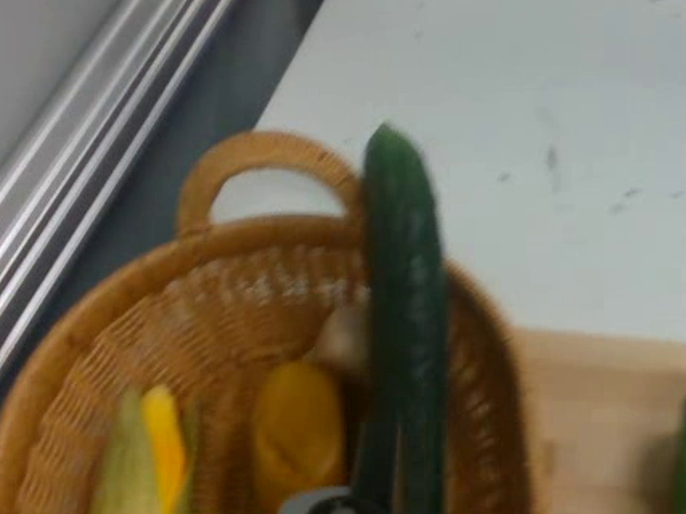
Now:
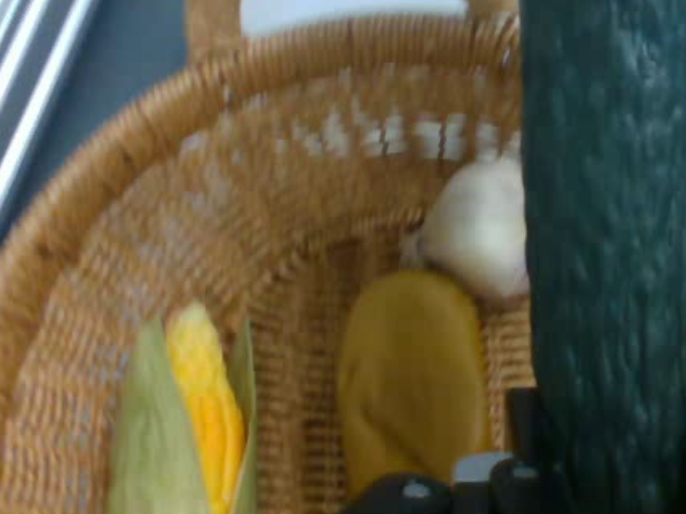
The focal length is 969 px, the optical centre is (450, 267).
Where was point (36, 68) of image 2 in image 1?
[56, 253]
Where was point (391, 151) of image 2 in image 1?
[300, 302]
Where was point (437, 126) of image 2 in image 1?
[330, 286]
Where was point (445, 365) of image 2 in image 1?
[313, 417]
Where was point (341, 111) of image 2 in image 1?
[269, 273]
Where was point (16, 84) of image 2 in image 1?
[41, 263]
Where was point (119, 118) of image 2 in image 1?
[126, 267]
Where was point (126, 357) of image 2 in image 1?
[109, 420]
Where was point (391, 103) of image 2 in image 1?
[301, 271]
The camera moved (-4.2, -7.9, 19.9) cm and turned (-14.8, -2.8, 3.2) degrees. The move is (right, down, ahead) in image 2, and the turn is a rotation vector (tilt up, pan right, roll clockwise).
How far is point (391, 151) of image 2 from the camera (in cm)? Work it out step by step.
Match in image 1: (300, 302)
Lens distortion: small
Corrected for the turn = (300, 302) rotated by (14.8, 2.8, -3.2) degrees = (341, 56)
Parallax in y = 56 − 151 = -95 px
Pixels from centre = 56 − 267 = -211 px
Depth = (focal length × move down − pixels from centre × move ahead) ÷ parallax = (969 × (-7.9) − (-211) × 19.9) ÷ (-95) = (-7655.1 − (-4198.9)) ÷ (-95) = -3456.2 ÷ (-95) = 36.4 cm
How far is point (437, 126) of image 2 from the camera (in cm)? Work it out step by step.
Match in image 1: (330, 286)
Lens distortion: small
Corrected for the turn = (330, 286) rotated by (14.8, 2.8, -3.2) degrees = (370, 37)
Parallax in y = 37 − 126 = -89 px
Pixels from centre = 37 − 267 = -230 px
Depth = (focal length × move down − pixels from centre × move ahead) ÷ parallax = (969 × (-7.9) − (-230) × 19.9) ÷ (-89) = (-7655.1 − (-4577)) ÷ (-89) = -3078.1 ÷ (-89) = 34.6 cm
